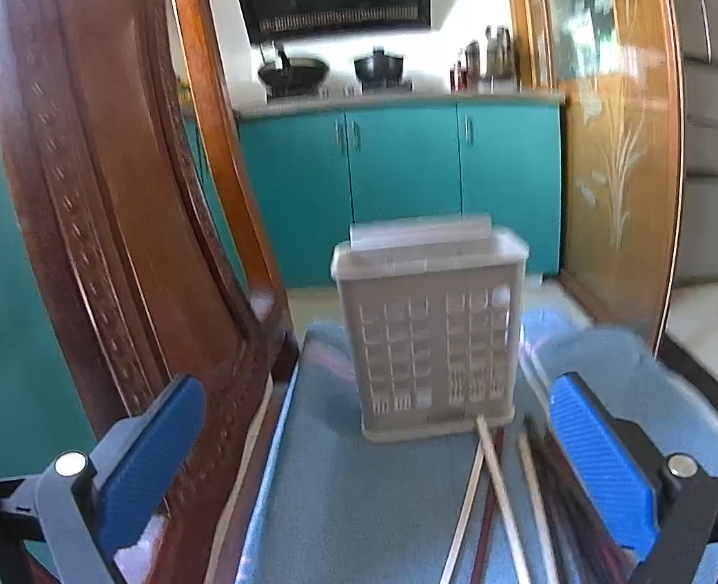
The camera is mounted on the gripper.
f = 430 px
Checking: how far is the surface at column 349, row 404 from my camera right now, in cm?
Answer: Its depth is about 40.7 cm.
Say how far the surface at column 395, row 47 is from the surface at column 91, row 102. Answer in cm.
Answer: Approximately 203.7 cm.
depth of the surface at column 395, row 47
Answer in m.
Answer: Approximately 1.858 m.
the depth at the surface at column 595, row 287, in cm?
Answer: 141.1 cm, roughly.
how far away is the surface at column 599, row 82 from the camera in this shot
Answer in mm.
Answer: Close to 1168 mm.
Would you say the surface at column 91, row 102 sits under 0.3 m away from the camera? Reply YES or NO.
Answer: YES
